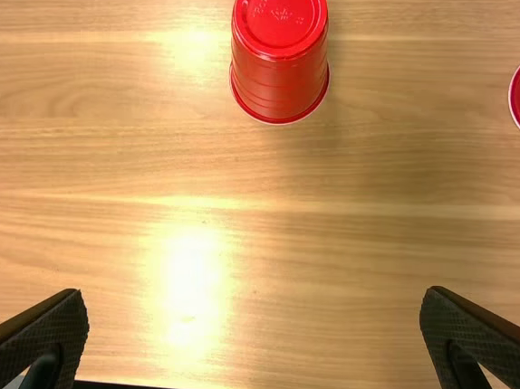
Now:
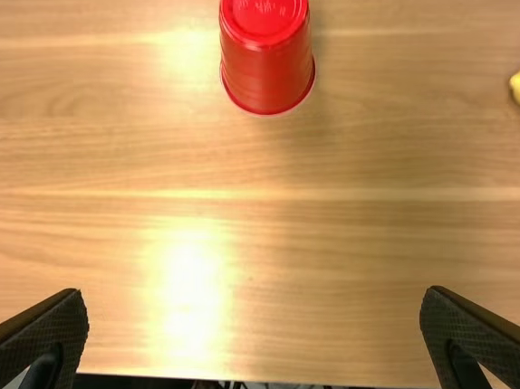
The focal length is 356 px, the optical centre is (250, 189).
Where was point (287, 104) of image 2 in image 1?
[299, 113]
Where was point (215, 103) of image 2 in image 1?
[223, 108]
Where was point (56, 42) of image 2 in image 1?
[59, 38]
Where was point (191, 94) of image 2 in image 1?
[199, 98]
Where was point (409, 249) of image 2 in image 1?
[419, 267]
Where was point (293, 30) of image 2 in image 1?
[310, 42]
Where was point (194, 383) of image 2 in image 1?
out of view
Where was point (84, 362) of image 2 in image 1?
[83, 369]
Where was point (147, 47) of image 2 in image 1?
[153, 46]
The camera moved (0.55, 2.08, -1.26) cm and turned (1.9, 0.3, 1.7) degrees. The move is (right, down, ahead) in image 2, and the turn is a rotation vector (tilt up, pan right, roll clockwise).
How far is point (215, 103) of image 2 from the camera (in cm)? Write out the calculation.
In image 1: (223, 108)
Lens distortion: small
Without the rotation = (223, 108) rotated by (-1.9, -0.3, -1.7) degrees = (219, 121)
Parallax in y = 121 − 103 = 18 px
Pixels from centre = 121 − 189 = -68 px
Depth = (focal length × move down − pixels from centre × move ahead) ÷ parallax = (356 × 2.08 − (-68) × (-1.26)) ÷ 18 = (740.48 − 85.68) ÷ 18 = 654.8 ÷ 18 = 36.4 cm
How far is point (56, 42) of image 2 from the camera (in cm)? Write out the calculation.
In image 1: (59, 38)
Lens distortion: small
Without the rotation = (59, 38) rotated by (-1.9, -0.3, -1.7) degrees = (55, 57)
Parallax in y = 57 − 42 = 15 px
Pixels from centre = 57 − 189 = -132 px
Depth = (focal length × move down − pixels from centre × move ahead) ÷ parallax = (356 × 2.08 − (-132) × (-1.26)) ÷ 15 = (740.48 − 166.32) ÷ 15 = 574.16 ÷ 15 = 38.3 cm
